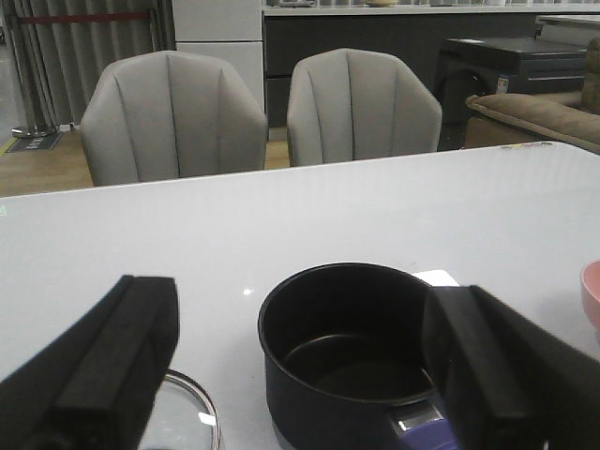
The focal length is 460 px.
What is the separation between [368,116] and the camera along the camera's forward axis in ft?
4.676

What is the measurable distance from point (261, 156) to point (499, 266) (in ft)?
2.653

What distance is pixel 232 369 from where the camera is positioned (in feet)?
1.454

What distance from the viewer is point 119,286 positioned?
0.331 ft

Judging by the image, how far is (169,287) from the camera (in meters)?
0.101

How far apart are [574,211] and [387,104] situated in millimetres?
752

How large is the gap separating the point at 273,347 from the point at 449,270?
28.2 cm

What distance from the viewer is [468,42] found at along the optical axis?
224.7cm

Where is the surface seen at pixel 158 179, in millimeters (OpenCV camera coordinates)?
(-405, -70, 1315)

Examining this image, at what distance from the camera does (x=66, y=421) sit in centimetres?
6.9

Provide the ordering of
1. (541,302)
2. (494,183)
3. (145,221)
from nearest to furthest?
(541,302), (145,221), (494,183)

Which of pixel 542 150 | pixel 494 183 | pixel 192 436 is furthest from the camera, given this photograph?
pixel 542 150

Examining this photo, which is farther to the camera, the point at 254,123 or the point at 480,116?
the point at 480,116

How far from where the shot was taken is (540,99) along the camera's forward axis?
1736 mm

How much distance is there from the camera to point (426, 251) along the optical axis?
64.2 cm

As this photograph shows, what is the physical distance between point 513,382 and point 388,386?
0.372 metres

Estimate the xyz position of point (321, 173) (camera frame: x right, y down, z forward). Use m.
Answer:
(0.040, -0.059, 0.899)

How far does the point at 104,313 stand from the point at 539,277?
0.598m

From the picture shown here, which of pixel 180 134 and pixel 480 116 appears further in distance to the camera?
pixel 480 116

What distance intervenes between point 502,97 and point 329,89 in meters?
0.829

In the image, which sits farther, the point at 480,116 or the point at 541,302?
the point at 480,116

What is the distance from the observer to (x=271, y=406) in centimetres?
38.0

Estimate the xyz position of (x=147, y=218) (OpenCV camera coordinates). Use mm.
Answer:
(-241, 23, 726)
